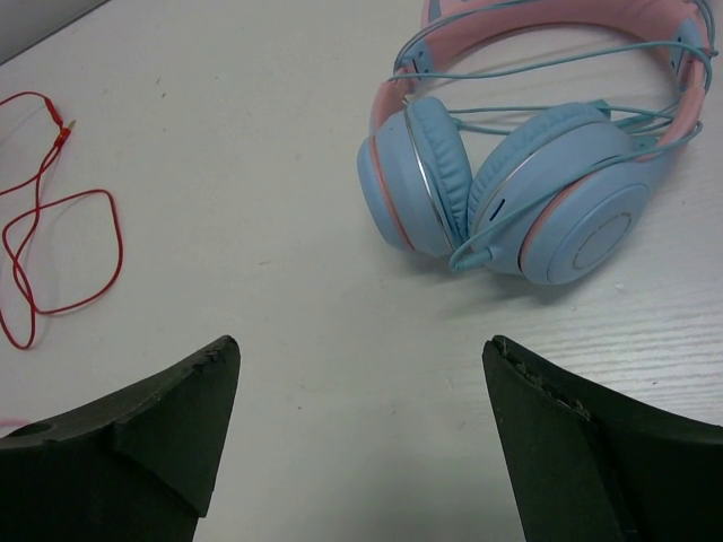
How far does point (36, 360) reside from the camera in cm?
40.7

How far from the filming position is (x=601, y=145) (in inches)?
7.17

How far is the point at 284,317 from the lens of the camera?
1.004ft

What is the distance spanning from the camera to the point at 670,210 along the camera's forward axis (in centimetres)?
22.6

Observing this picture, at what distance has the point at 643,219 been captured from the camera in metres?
0.23

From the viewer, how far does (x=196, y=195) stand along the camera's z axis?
382mm

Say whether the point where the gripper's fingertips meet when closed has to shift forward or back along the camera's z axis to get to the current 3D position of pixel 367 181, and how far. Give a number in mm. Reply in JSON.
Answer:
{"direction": "forward", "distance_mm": 79}

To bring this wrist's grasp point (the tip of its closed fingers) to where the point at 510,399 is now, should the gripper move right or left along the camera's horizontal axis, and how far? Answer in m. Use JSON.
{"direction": "right", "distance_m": 0.041}

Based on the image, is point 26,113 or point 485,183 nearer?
point 485,183

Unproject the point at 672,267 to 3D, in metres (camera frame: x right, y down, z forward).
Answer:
(0.152, -0.003, 0.218)

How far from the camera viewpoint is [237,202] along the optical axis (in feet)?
1.17

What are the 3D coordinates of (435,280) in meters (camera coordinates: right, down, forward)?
(0.041, 0.004, 0.268)

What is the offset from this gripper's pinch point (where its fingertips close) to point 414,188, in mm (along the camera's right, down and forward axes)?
(24, -64, 61)

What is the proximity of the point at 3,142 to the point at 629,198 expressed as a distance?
27.91 inches

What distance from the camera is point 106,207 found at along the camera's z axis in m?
0.43

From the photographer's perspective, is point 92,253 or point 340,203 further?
point 92,253

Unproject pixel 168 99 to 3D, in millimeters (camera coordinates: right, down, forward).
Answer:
(-199, -175, 442)

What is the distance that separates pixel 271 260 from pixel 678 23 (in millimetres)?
277

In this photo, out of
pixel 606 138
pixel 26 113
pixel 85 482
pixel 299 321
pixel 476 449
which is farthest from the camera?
pixel 26 113

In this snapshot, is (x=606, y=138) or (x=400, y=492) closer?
(x=606, y=138)

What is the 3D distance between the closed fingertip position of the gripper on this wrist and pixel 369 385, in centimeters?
12.5

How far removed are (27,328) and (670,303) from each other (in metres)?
0.53

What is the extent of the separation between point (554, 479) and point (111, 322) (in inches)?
15.22

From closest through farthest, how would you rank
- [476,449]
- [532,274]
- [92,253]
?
[532,274]
[476,449]
[92,253]

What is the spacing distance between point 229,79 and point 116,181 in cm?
15.3

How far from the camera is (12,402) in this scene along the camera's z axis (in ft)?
1.32

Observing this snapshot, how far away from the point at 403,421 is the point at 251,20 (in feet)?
1.29
